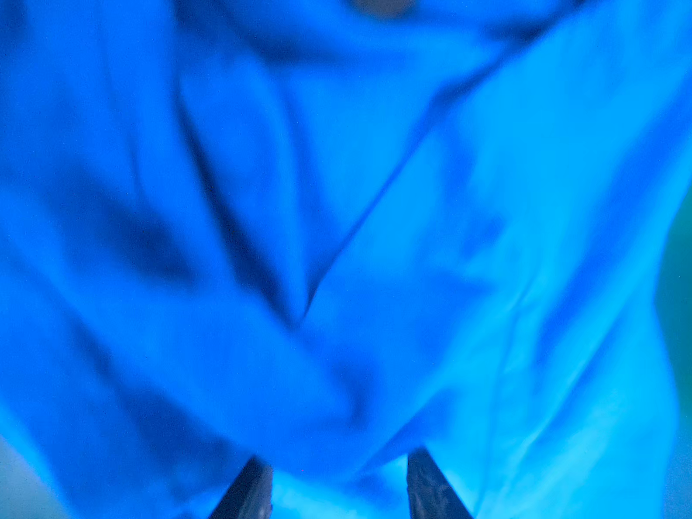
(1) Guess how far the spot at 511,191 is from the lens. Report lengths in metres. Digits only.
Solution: 0.086
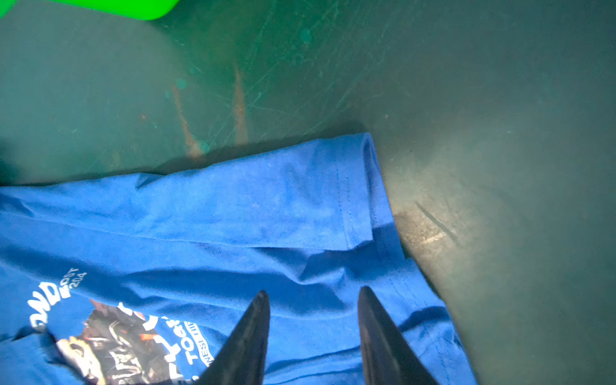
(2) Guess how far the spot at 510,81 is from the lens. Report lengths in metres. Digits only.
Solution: 0.120
